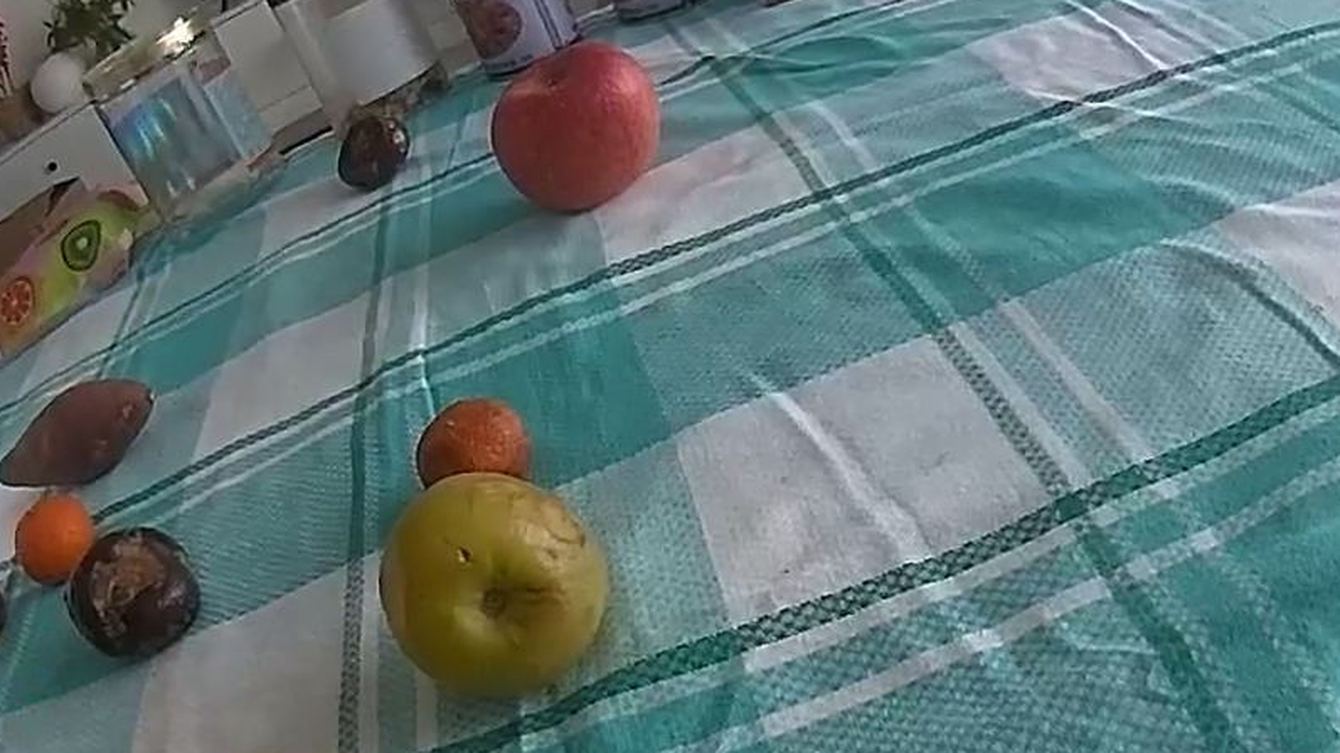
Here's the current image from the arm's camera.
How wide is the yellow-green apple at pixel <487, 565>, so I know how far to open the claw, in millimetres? 49 millimetres.
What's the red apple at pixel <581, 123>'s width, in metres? 0.067 metres.
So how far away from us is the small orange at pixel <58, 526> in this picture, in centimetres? 33.5 centimetres.
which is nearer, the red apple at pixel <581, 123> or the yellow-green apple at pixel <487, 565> The yellow-green apple.
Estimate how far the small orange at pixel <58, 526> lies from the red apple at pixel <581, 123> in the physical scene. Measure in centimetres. 25.0 centimetres.
